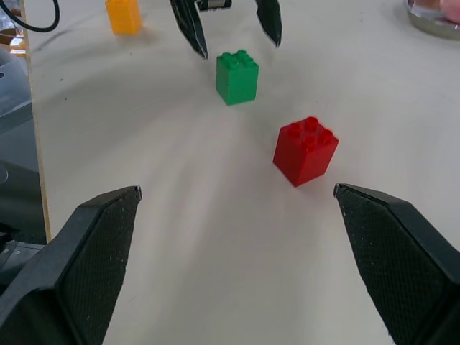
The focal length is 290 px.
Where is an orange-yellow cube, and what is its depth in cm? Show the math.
Location: (123, 12)
Opposite edges: (109, 17), (140, 17)
Size in pixels = 140 - 109 = 31 px
Real size: about 3.9 cm
Depth = focal length * real size / size in pixels = 290 * 3.9 / 31 = 36.5 cm
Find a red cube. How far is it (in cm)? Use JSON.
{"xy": [307, 145], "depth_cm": 19.2}
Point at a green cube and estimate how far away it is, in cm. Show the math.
Location: (237, 68)
Opposite edges: (237, 52), (237, 103)
Size in pixels = 103 - 52 = 51 px
Real size: about 4.8 cm
Depth = focal length * real size / size in pixels = 290 * 4.8 / 51 = 27.3 cm
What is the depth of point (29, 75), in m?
0.312
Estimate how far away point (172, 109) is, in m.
0.278
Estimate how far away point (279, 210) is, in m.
0.211
